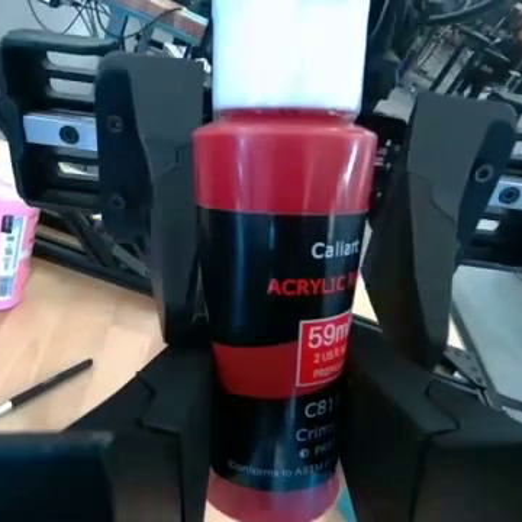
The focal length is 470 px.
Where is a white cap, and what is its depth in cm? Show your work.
Location: (287, 42)
Opposite edges: (213, 56), (364, 56)
Apparent size = 364 − 213 = 151 px
True size ≈ 2.5 cm
Distance from the camera = focal length × true size ÷ apparent size = 470 × 2.5 ÷ 151 = 7.8 cm
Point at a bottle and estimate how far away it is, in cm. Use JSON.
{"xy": [282, 151], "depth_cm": 7.2}
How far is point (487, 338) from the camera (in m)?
2.469
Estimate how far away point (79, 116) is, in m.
0.145
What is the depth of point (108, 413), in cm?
6.3
